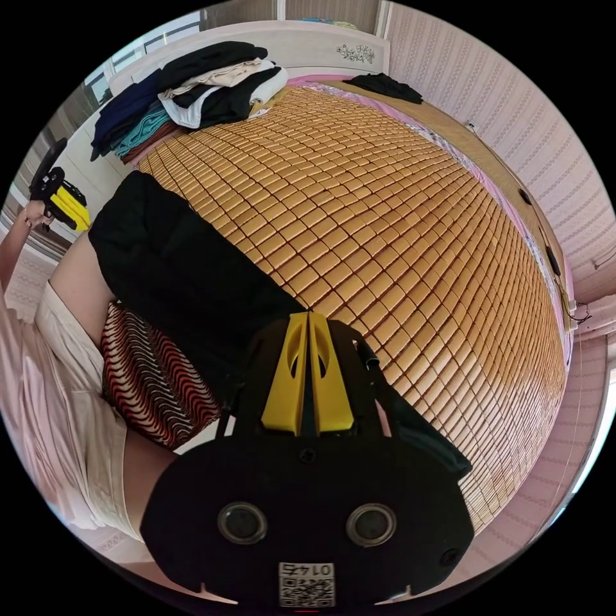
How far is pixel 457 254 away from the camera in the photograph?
277 millimetres

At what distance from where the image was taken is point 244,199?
27.6 centimetres

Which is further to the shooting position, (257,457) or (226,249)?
(226,249)

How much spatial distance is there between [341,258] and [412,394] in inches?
8.84

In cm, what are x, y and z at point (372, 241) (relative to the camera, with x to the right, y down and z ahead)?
(10.3, -11.6, 26.9)

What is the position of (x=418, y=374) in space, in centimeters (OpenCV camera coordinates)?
(15.9, 8.8, 22.5)

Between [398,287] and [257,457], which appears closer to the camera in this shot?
[257,457]

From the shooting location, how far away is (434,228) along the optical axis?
28.7 cm

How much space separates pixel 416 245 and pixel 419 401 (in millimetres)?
257

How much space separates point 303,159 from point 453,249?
0.364m

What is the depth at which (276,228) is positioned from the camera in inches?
10.39

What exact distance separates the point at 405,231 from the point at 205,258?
0.343 metres

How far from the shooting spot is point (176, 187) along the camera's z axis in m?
0.282

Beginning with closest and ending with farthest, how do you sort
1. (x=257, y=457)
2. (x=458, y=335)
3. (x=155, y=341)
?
(x=257, y=457)
(x=458, y=335)
(x=155, y=341)

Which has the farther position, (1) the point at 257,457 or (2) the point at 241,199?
(2) the point at 241,199

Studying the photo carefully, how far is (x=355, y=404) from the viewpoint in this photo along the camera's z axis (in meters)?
0.063

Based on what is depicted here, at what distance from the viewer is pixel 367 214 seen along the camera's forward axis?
0.928 ft

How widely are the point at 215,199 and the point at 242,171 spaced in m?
0.092

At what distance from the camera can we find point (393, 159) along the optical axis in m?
0.327

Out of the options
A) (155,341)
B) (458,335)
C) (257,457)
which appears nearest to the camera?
(257,457)

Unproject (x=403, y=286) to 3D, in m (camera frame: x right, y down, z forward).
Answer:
(0.146, -0.041, 0.253)

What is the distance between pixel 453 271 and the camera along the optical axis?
26.6cm

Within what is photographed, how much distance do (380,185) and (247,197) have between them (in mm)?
267
